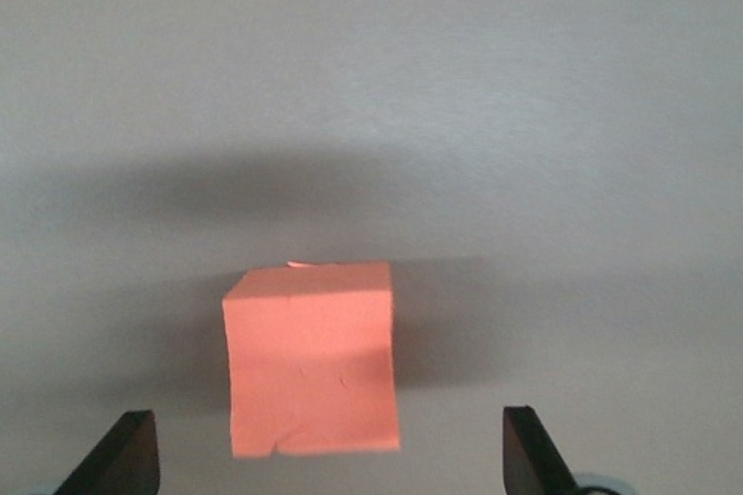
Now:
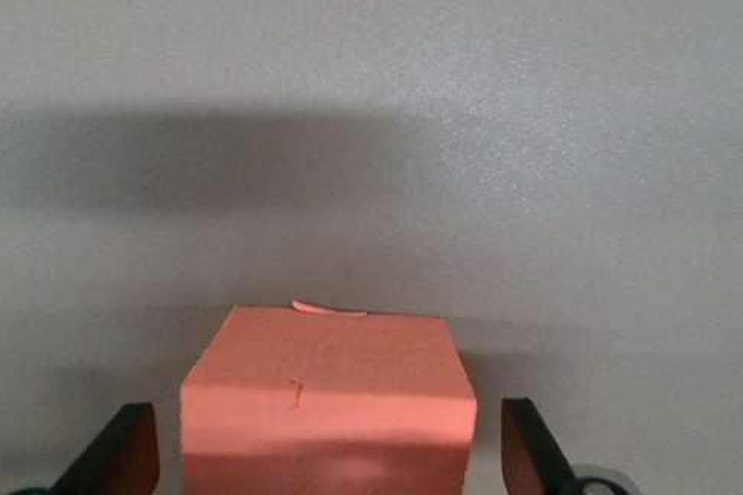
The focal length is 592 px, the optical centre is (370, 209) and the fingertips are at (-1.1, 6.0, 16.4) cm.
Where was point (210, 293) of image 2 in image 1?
[231, 263]
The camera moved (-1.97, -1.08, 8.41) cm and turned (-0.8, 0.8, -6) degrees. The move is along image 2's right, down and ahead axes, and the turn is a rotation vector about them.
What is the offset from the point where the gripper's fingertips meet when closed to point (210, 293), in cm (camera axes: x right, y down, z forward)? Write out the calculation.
Same point in image 1: (231, 263)
Lens distortion: small
Without the rotation = (231, 263) rotated by (0.8, -0.8, 6) degrees = (218, 240)
Disparity in y = 240 - 293 = -53 px
Pixels from centre = 240 - 209 = 31 px
Depth = (focal length * move down - pixels from centre * move ahead) / disparity = (592 * (-1.08) - 31 * 8.41) / (-53) = (-639.36 - 260.71) / (-53) = -900.07 / (-53) = 17.0 cm
Right of the camera = (x - centre x) * depth / focal length = (210 - 370) * 17.0 / 592 = -4.6 cm
Down from the camera = (y - centre y) * depth / focal length = (293 - 209) * 17.0 / 592 = 2.4 cm
Offset = (right, down, depth) - fingertips = (-4.6, 2.4, 17.0) - (-1.1, 6.0, 16.4) = (-3.5, -3.6, 0.6) cm
Would the fingertips close on that exact spot? no
